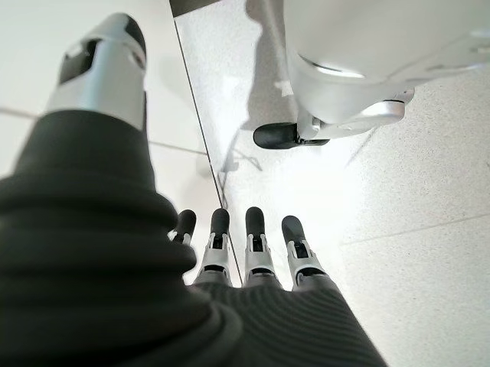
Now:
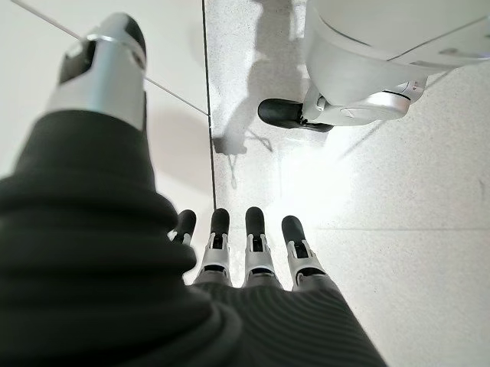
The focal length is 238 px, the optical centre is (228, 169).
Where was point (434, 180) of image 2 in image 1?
[442, 172]
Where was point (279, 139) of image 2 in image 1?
[279, 159]
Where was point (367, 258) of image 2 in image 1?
[397, 265]
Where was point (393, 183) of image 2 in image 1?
[404, 182]
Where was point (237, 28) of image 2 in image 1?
[218, 67]
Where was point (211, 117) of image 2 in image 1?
[209, 154]
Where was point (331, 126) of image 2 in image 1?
[328, 139]
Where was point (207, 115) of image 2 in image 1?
[205, 153]
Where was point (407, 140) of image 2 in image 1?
[406, 138]
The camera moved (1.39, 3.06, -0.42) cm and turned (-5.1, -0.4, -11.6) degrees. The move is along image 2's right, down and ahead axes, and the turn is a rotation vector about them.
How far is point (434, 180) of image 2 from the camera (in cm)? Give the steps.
In image 1: (442, 172)
Lens distortion: too large to triangulate
Depth by eye ≈ 57.0 cm
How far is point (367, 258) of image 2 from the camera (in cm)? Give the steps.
In image 1: (397, 265)
Lens distortion: too large to triangulate
Depth by eye ≈ 60.5 cm
